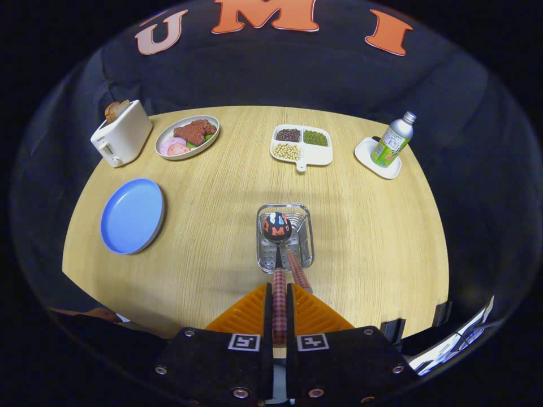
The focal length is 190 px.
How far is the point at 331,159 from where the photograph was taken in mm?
422

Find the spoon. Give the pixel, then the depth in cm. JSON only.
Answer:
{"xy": [277, 226], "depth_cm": 20.9}

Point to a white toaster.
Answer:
(121, 133)

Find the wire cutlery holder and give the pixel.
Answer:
[304,257]

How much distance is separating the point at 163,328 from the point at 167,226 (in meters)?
0.260

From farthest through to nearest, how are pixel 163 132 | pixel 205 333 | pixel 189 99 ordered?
pixel 189 99
pixel 163 132
pixel 205 333

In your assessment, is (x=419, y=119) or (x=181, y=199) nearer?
(x=181, y=199)

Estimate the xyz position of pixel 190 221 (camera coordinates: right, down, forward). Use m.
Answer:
(-0.167, 0.041, 0.358)

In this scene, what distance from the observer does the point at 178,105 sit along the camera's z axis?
715mm

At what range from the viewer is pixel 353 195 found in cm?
38.4

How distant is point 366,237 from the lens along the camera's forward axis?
1.087 ft

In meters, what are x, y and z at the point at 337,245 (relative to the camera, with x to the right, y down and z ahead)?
(0.124, 0.089, 0.326)

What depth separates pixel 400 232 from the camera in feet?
1.097

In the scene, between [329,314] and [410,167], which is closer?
[329,314]

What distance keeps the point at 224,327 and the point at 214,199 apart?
1.095 ft

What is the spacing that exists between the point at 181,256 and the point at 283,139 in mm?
399

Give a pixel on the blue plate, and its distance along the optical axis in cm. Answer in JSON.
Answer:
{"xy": [132, 216], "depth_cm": 35.6}

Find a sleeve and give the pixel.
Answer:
(81,320)

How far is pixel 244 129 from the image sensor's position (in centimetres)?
50.9

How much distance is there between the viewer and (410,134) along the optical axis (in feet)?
1.003

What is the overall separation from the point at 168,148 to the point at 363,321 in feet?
2.187

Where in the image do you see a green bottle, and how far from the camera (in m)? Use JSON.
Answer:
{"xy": [392, 141], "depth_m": 0.341}

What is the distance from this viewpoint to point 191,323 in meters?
0.255
